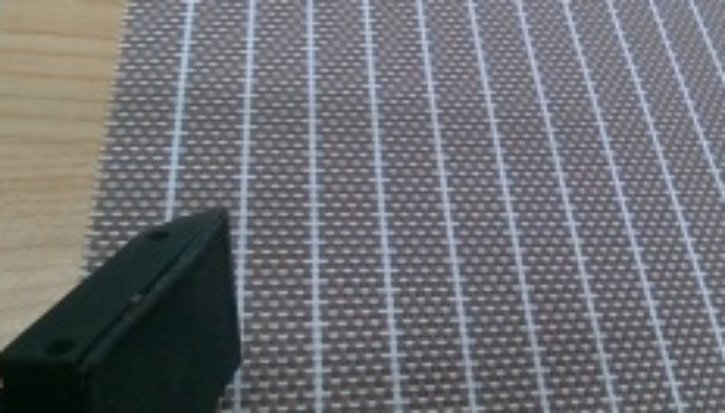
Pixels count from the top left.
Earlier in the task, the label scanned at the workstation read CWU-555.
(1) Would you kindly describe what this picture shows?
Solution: A dark gripper part is at the lower left over a woven mat with pale stripes, which lies on a light wood-look surface.
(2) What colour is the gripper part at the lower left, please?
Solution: Very dark green or black
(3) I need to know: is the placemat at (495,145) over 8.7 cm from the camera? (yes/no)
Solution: yes
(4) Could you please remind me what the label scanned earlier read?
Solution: CWU-555
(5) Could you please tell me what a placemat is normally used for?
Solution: It is normally used to protect a table from spills and scratches under dishes during a meal.
